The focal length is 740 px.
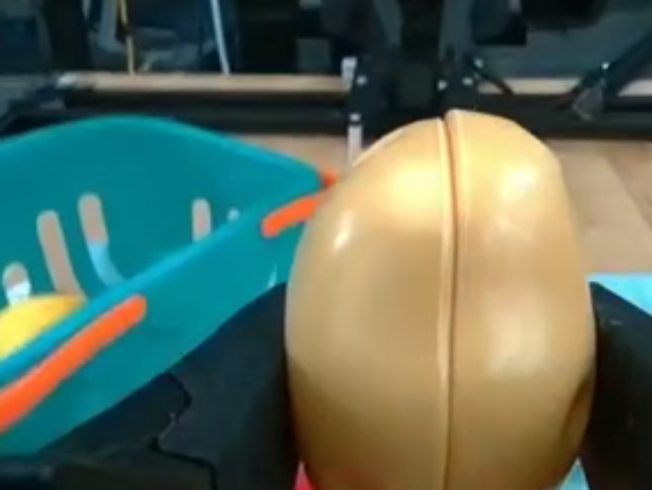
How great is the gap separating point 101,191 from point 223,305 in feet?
0.484

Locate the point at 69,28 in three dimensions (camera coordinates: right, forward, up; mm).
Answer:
(-812, 2362, 690)

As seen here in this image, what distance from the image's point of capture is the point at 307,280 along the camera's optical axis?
87mm

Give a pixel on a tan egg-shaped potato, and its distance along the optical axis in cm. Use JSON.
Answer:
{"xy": [440, 330], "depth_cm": 7.8}

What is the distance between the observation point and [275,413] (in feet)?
0.267

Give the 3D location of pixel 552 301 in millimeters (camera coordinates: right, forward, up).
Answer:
(25, 81, -6)

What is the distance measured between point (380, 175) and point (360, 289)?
0.014 m

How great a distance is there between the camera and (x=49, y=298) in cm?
39.7

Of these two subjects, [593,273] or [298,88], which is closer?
[593,273]

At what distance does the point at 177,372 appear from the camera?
7.7cm

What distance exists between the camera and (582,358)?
3.27 inches

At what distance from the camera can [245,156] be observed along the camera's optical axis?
40.7cm

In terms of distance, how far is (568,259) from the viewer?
0.084 m

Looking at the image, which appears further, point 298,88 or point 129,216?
point 298,88

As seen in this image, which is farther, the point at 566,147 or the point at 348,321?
the point at 566,147

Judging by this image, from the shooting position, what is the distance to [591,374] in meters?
0.087

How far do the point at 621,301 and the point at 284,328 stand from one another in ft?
0.143

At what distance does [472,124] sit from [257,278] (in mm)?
256
